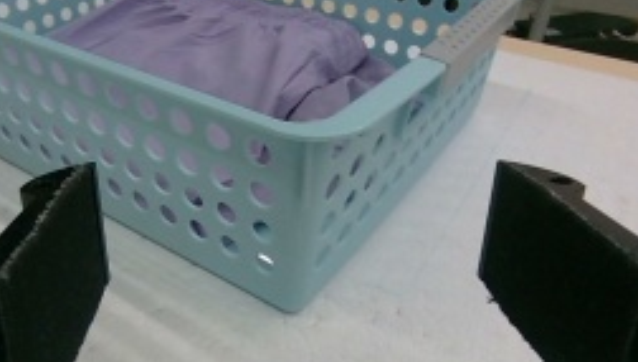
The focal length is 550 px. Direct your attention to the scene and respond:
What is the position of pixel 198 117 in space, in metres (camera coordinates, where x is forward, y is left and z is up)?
(0.163, 0.036, 0.019)

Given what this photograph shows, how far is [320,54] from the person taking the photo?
12.05 inches

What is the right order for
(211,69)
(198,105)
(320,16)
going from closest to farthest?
1. (198,105)
2. (211,69)
3. (320,16)

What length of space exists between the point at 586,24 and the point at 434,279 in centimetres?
216.9

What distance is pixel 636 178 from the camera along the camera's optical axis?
0.295m

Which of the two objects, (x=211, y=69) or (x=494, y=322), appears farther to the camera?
(x=211, y=69)

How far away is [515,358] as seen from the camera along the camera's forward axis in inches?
7.69

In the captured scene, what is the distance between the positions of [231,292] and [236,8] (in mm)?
211

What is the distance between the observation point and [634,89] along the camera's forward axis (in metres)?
0.374

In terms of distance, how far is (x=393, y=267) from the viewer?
0.228 metres

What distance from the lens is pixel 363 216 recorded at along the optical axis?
0.219 m

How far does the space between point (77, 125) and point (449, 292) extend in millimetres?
159

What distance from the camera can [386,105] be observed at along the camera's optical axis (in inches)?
6.40

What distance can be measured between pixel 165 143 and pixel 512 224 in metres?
0.117

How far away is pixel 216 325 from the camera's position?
19.2 centimetres

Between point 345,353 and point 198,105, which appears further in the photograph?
point 345,353

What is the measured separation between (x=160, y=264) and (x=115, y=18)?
0.203 meters

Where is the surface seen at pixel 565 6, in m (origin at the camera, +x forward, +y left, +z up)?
(1.729, -0.699, 0.497)

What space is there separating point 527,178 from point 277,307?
0.406ft

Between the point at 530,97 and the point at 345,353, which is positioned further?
the point at 530,97

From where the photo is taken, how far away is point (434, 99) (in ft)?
0.756

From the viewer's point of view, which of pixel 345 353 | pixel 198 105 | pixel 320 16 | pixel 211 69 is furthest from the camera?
pixel 320 16

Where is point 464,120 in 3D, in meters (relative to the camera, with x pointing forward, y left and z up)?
(0.319, -0.078, 0.033)
